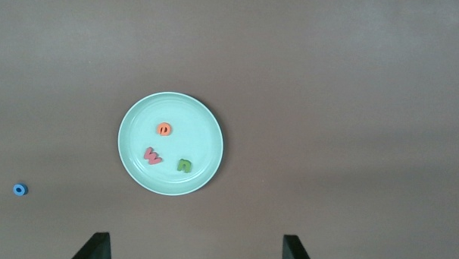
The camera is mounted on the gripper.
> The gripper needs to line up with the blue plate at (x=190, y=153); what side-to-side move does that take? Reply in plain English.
The left/right displacement of the blue plate relative to the tool tip is 1.5 inches left.
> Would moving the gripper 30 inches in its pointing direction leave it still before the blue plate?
No
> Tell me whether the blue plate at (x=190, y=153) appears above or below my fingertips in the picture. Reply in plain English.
The blue plate at (x=190, y=153) appears above the fingertips in the picture.
